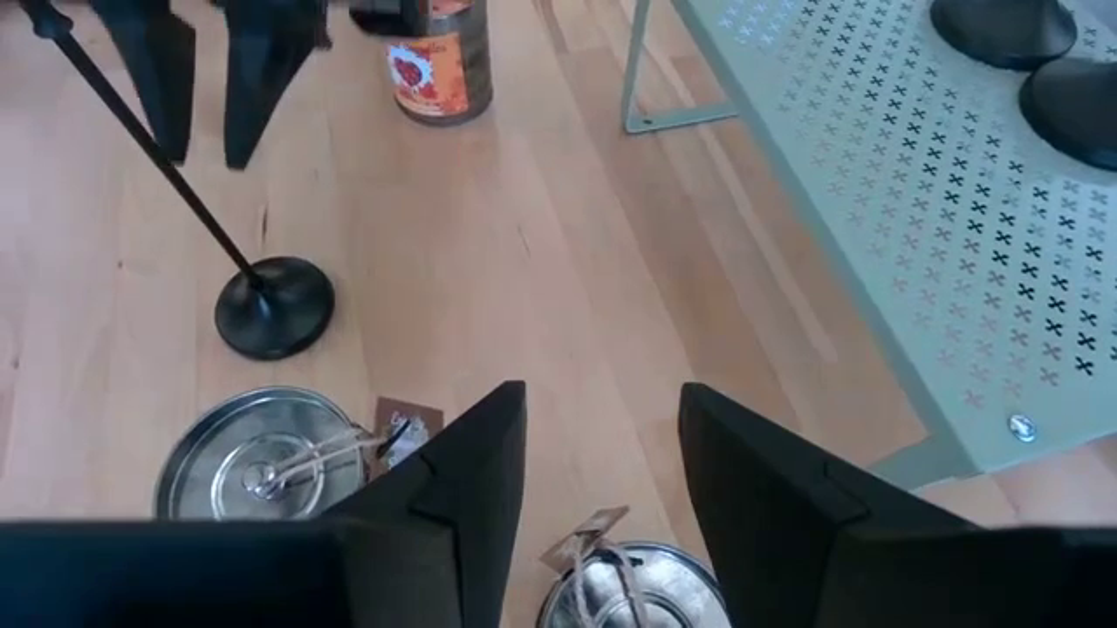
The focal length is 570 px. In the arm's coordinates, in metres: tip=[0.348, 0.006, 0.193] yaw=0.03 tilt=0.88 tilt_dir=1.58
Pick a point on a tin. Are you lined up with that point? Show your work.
Tin: at (271, 457)
Where the gripper would land if lowered vertically: (564, 551)
Gap right in the image ≈ -0.118 m
Gap up in the image ≈ 0.023 m
Image right, in the arm's axes = (cos(yaw), sin(yaw)) = (cos(0.03), sin(0.03)) = (1.000, 0.030)
Image up, in the arm's axes = (-sin(yaw), cos(yaw)) = (-0.030, 1.000)
Move = gap right × image right + gap up × image up = -0.118 × (1.000, 0.030) + 0.023 × (-0.030, 1.000) = (-0.119, 0.019) m
Goal = tip + move = (0.348, 0.006) + (-0.119, 0.019) = (0.229, 0.025) m
Distance to move = √((-0.119)² + 0.019²) = 0.121 m
Lined up (within 0.02 m)? 0.121 ≥ 0.02, so no
